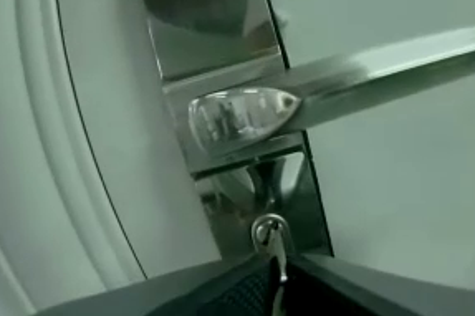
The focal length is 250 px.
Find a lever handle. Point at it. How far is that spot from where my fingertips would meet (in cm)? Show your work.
Where the fingertips would meet: at (282, 237), depth ≈ 11.0 cm
Lever handle: at (325, 90), depth ≈ 13.9 cm
Forward = object depth − fingertip depth = 13.9 − 11.0 = 2.9 cm
Right of the fingertips ≈ 2.6 cm
Down from the fingertips ≈ -7.2 cm
Straight-line distance = √(forward² + right² + down²) = √(2.9² + 2.6² + (-7.2)²) = 8.2 cm
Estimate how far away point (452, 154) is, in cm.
14.9
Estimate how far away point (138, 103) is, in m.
0.128
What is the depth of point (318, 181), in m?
0.142
